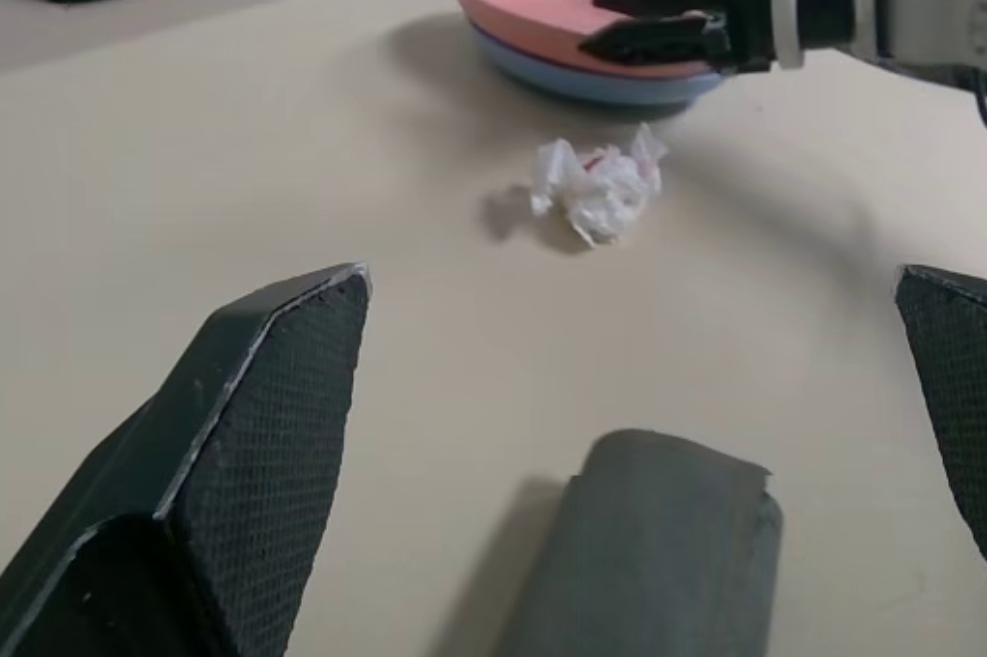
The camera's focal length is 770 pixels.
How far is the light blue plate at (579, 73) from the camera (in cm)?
48.9
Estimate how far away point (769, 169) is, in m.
0.453
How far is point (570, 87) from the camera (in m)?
0.463
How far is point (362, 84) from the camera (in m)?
0.453
